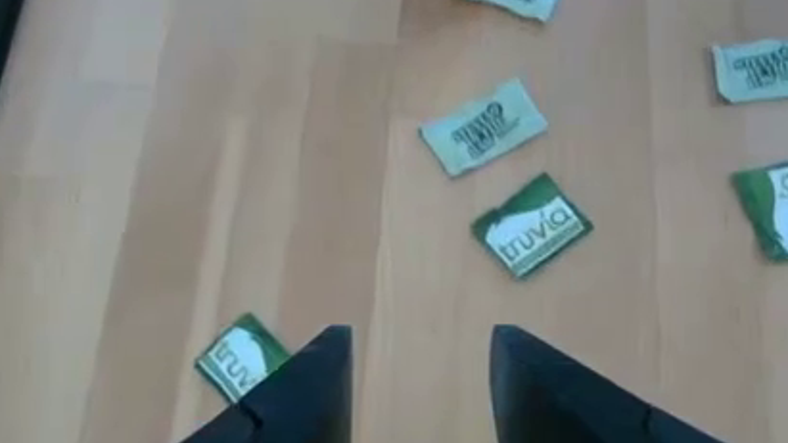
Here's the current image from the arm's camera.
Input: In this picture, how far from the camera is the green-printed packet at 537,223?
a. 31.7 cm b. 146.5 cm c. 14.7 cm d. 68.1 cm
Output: a. 31.7 cm
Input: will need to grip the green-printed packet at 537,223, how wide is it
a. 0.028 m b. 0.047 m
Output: b. 0.047 m
